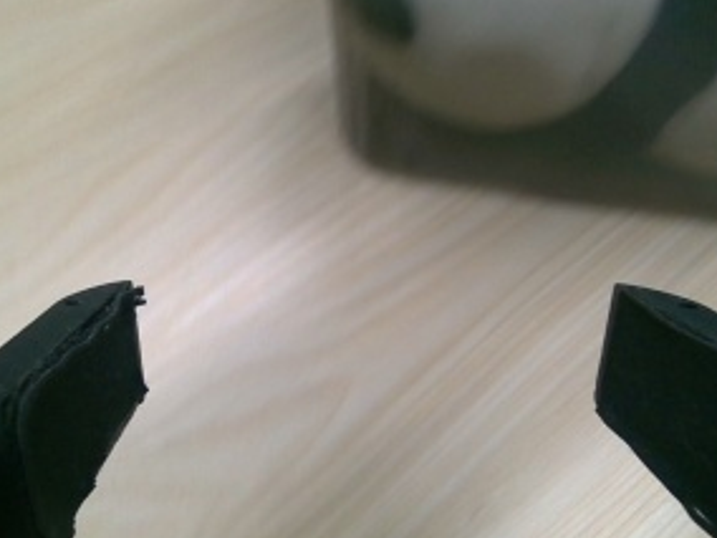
(1) How far into the scene is pixel (162, 66), counting from the camera? Roughly is fine.
Solution: 0.26 m, roughly.
(2) Please determine how far apart the box at (569, 170) and pixel (460, 122) are. Roughly is fine.
Solution: I get 0.05 m.
(3) What's the distance to the box at (569, 170) from the camera position? Roughly is fine.
Solution: It's 0.22 m away.
(4) What's the as-the-crow-flies distance from pixel (291, 339) to pixel (299, 195)? Roughly is fine.
Solution: roughly 0.06 m
(5) Pixel (299, 195): more than 0.37 m from the lens or not? Yes or no?
Solution: No.
